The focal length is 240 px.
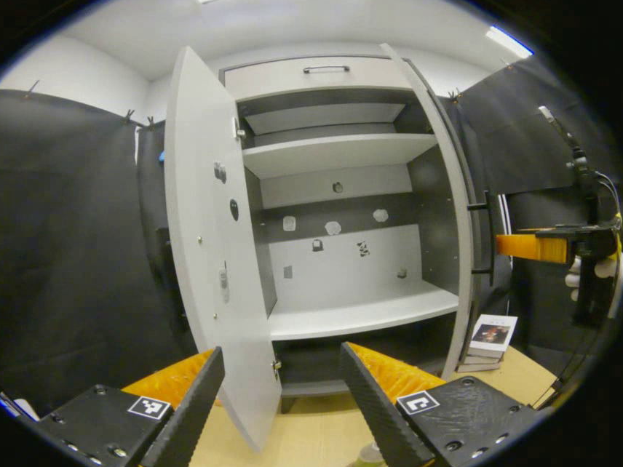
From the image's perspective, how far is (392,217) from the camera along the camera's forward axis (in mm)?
747

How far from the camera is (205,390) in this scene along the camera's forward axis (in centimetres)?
8.8

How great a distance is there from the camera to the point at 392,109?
60.8 centimetres

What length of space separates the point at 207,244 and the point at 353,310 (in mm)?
452

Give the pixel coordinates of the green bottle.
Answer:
[368,459]

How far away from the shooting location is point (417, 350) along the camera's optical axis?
23.13 inches

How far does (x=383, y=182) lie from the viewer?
2.447 ft

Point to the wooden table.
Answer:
(298,439)

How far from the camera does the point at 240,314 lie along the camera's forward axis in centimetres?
31.6

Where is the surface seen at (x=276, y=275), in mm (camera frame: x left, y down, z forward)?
(113, 154, 735)

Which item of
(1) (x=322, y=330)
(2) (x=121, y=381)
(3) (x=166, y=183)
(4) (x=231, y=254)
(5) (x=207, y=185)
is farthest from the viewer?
(2) (x=121, y=381)

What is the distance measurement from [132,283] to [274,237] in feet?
2.371

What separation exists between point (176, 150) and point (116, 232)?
0.914m

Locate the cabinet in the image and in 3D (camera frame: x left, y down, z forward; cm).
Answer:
(348, 199), at (-12.3, -12.5, 74.1)

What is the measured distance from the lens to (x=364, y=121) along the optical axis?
2.338 feet

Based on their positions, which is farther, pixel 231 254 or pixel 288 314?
pixel 288 314

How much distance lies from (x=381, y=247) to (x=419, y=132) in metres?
0.434

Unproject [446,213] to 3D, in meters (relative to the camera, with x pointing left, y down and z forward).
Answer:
(-0.359, -0.064, 0.541)

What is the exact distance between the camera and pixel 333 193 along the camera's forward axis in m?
0.740

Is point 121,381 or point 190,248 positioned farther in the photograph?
point 121,381
